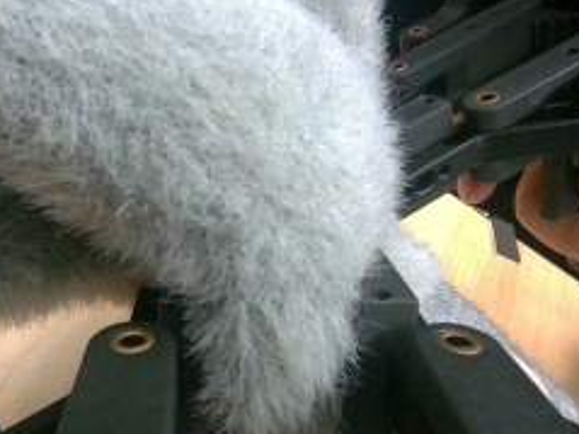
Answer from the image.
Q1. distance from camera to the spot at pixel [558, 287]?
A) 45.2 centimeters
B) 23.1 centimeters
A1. A)

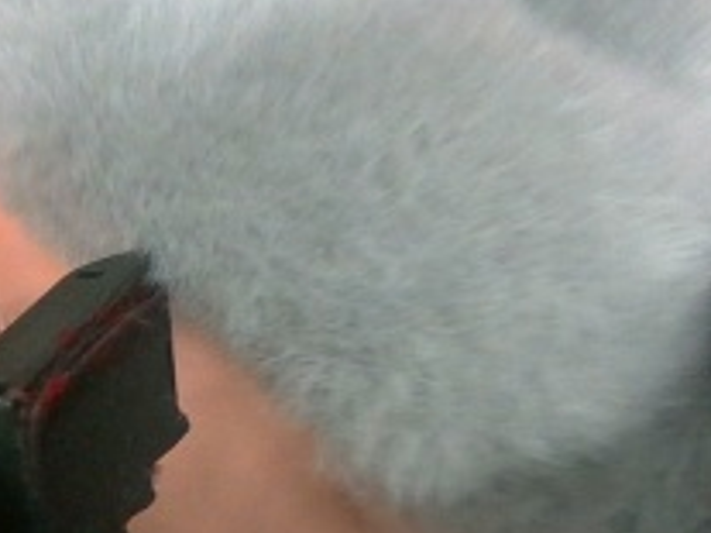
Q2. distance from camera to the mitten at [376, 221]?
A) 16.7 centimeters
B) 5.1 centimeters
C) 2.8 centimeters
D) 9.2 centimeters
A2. D)

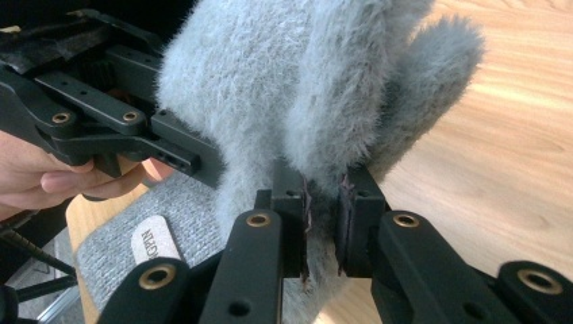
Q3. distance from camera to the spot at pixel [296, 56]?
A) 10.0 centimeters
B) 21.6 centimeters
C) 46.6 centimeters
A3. A)

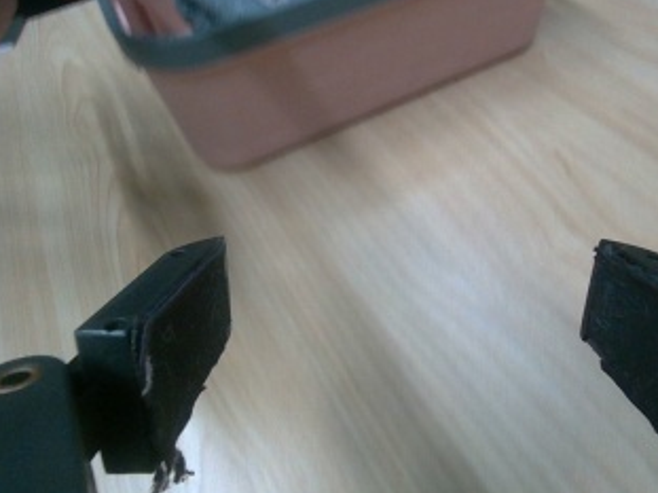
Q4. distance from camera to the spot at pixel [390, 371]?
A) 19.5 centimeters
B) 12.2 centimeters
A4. A)

